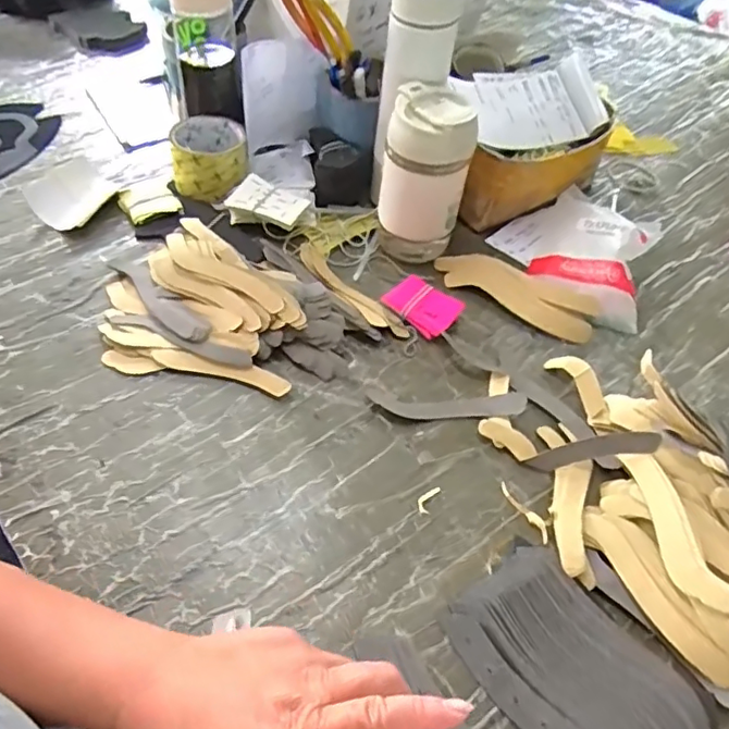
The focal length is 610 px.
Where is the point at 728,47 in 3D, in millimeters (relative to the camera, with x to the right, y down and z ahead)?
(541, -471, 1026)

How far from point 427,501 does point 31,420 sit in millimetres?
345

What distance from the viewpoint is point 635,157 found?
82.8cm

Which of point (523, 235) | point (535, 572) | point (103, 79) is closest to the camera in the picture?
point (535, 572)

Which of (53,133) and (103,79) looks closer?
(53,133)

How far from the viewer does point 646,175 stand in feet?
2.665

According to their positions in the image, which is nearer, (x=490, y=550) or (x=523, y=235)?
(x=490, y=550)

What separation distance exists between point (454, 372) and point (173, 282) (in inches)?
11.38

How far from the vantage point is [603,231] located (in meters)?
0.670

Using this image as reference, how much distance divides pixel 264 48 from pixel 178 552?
0.528 m

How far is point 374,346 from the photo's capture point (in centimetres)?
59.6

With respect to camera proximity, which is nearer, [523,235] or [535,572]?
[535,572]

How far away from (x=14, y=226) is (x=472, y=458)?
1.859 feet

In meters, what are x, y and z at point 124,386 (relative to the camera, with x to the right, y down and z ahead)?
(-0.220, 0.021, 0.540)

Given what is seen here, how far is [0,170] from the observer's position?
2.454 ft

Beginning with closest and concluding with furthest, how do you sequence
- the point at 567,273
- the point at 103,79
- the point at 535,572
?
the point at 535,572 < the point at 567,273 < the point at 103,79

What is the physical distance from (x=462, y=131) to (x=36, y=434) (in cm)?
46.1

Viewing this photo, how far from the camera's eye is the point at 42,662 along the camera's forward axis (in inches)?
11.07

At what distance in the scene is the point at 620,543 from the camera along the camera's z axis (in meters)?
0.468

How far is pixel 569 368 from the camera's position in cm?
57.9

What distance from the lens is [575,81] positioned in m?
0.745

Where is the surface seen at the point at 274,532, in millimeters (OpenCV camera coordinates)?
(-70, 131, 458)

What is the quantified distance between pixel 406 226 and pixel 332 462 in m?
0.273
